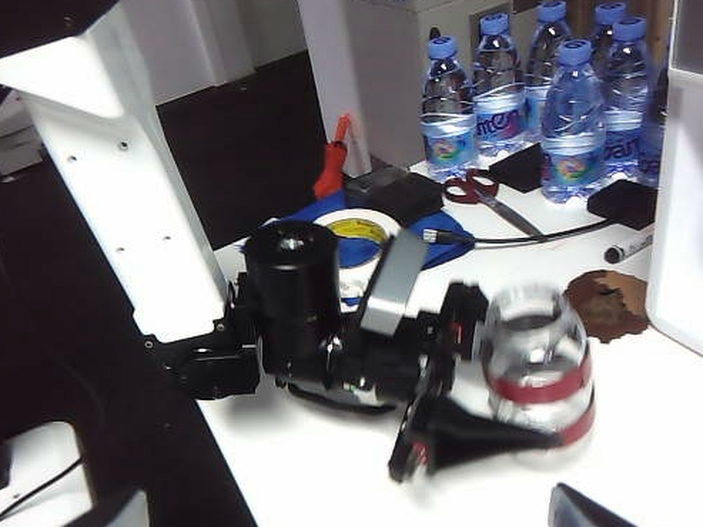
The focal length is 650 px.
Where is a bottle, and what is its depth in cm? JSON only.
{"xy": [572, 117], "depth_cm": 68.7}
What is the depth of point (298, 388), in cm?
50.0
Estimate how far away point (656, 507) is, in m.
0.433
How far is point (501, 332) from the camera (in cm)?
40.1
